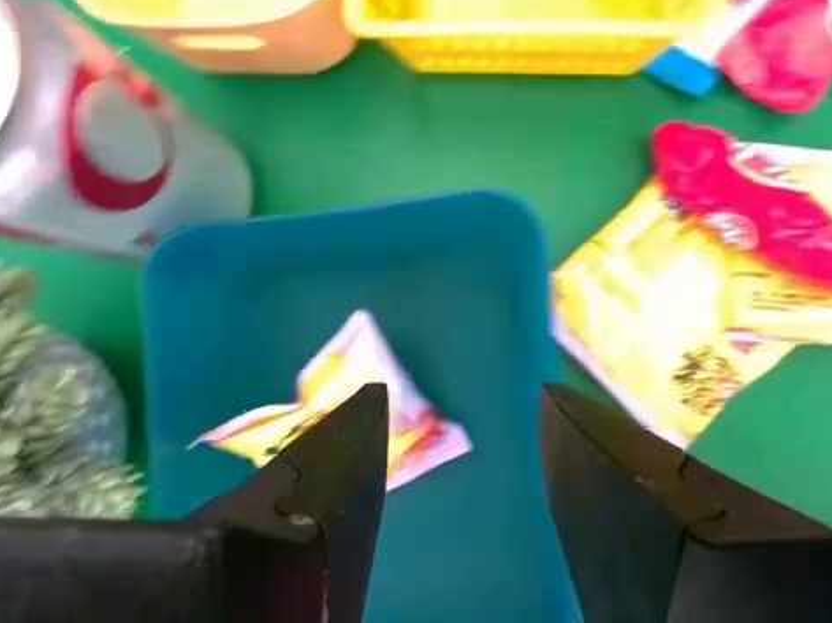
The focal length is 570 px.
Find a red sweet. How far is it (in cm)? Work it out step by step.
Location: (725, 185)
Edge pixels: (746, 249), (794, 187)
Size in the image = sqrt((794 - 746)^2 + (249 - 187)^2) = 78 px
Real size ≈ 2.4 cm
Distance from the camera = focal length * real size / size in the image = 570 * 2.4 / 78 = 17.5 cm
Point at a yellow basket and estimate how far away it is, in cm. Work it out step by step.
Location: (556, 32)
Edge pixels: (354, 31), (686, 31)
Size in the image = 686 - 354 = 332 px
Real size ≈ 10.0 cm
Distance from the camera = focal length * real size / size in the image = 570 * 10.0 / 332 = 17.2 cm
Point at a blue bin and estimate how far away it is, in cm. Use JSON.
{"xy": [259, 282], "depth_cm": 23.2}
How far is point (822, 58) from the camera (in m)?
0.197
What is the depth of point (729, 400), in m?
0.208
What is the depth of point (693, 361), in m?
0.201
